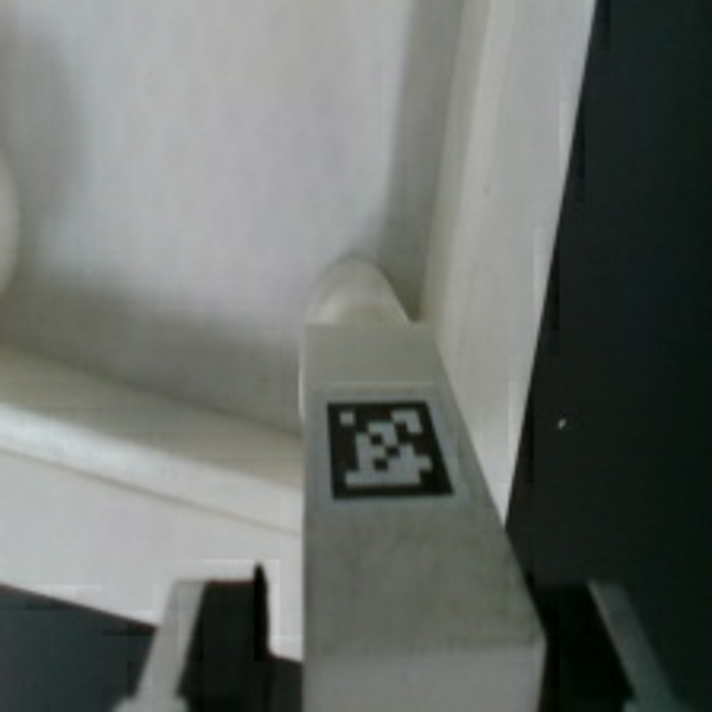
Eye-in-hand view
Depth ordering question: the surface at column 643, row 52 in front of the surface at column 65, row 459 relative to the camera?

no

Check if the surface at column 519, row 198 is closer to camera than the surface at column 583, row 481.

yes

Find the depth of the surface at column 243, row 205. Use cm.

In this image, the depth of the surface at column 243, row 205 is roughly 15.1 cm.

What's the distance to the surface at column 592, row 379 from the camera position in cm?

The surface at column 592, row 379 lies at roughly 17.2 cm from the camera.

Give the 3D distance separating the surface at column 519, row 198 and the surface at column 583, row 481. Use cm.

In the real scene, the surface at column 519, row 198 and the surface at column 583, row 481 are separated by 7.5 cm, point to point.

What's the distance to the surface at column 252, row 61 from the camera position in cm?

The surface at column 252, row 61 appears at a camera distance of 14.6 cm.

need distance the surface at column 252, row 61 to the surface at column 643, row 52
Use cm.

The estimated distance from the surface at column 643, row 52 to the surface at column 252, row 61 is 12.2 cm.

